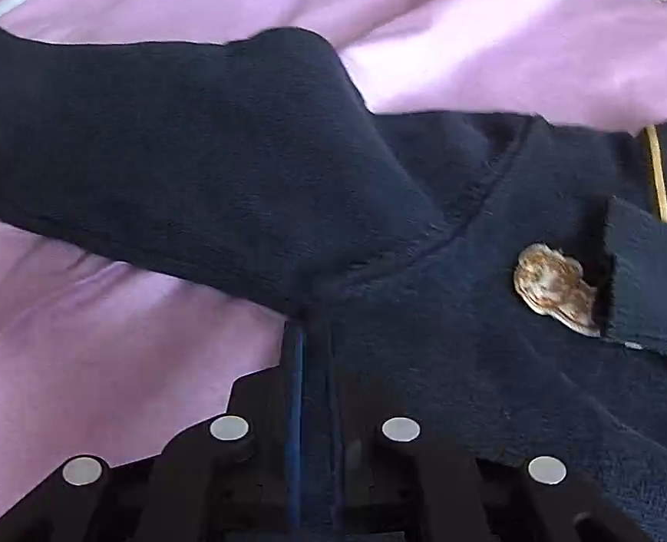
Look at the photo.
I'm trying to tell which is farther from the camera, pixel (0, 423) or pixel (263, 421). pixel (0, 423)
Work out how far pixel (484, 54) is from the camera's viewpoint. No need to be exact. about 238 millimeters
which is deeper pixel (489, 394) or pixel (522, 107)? pixel (522, 107)
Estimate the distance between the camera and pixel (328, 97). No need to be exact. about 177 millimeters
